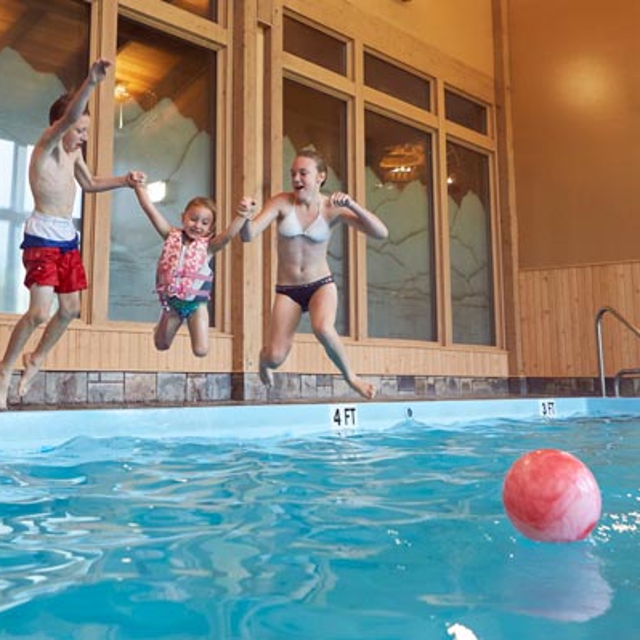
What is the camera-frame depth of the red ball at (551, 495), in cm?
146.7
